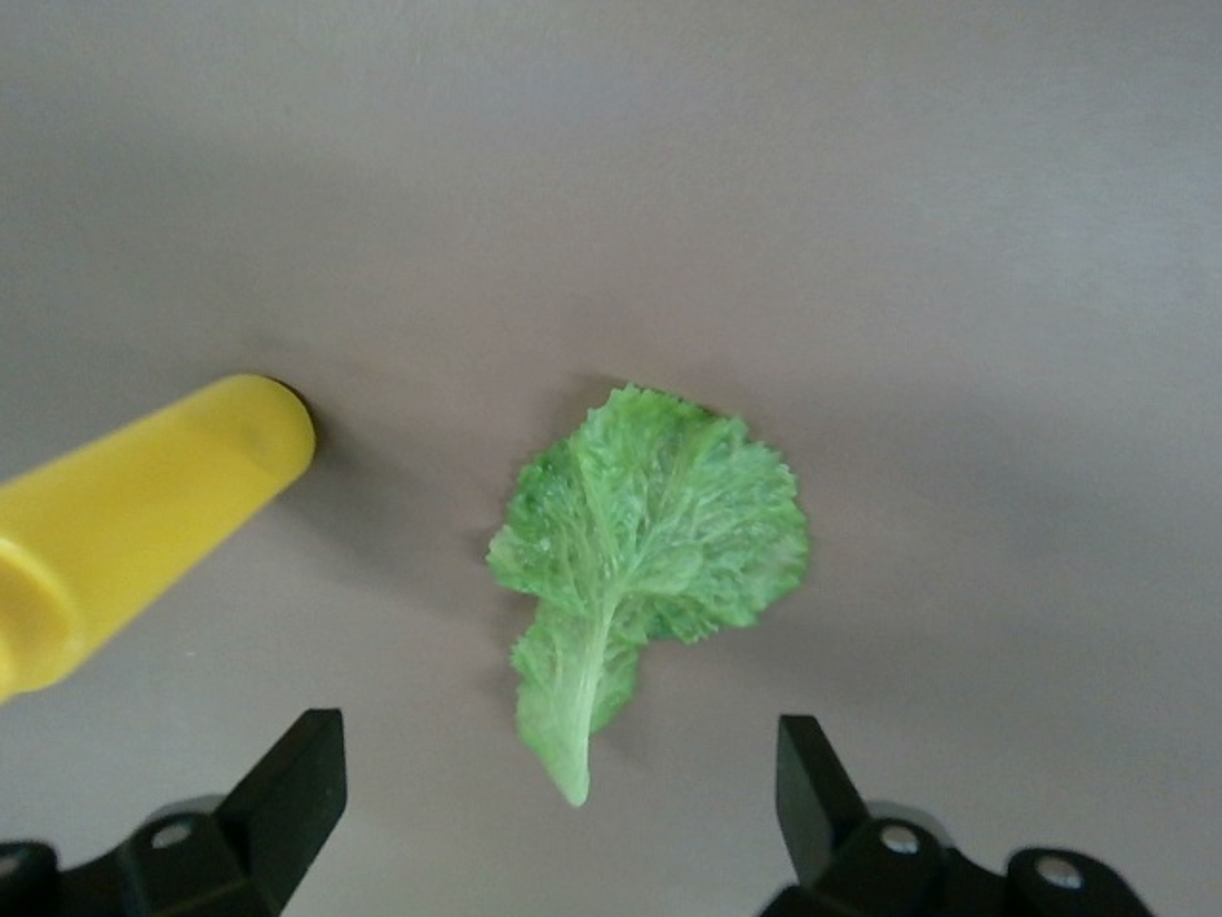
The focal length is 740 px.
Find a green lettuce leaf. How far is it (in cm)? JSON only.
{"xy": [655, 526], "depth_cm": 28.0}
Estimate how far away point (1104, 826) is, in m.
0.35
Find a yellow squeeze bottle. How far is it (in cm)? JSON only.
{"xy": [104, 526], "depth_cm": 18.8}
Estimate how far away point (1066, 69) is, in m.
0.24
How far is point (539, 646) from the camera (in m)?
0.30
